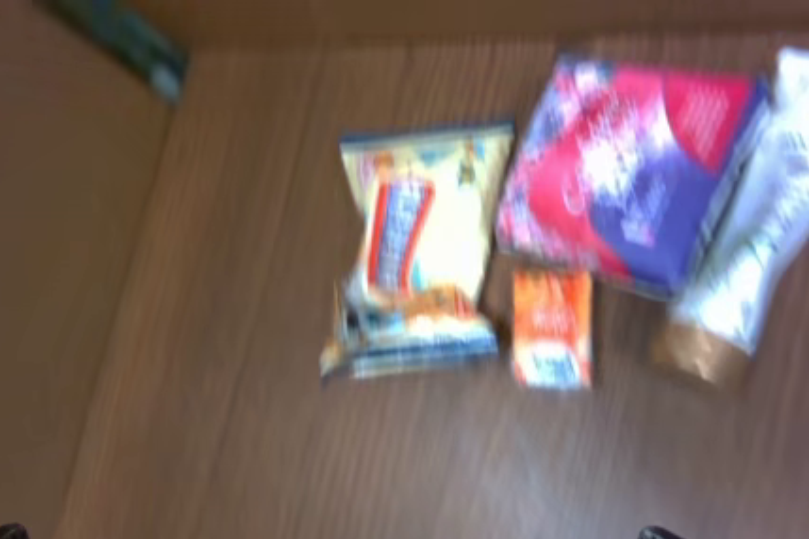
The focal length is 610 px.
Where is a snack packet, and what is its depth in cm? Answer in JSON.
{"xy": [423, 178], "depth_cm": 46.8}
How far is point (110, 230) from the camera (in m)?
0.61
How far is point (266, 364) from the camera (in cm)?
53.7
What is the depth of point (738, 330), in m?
0.35
